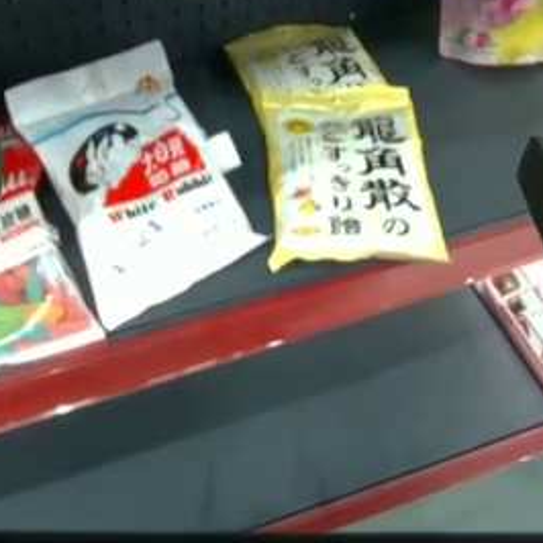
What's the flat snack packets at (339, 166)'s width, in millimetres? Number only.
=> 124
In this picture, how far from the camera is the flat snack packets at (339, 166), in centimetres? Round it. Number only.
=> 55
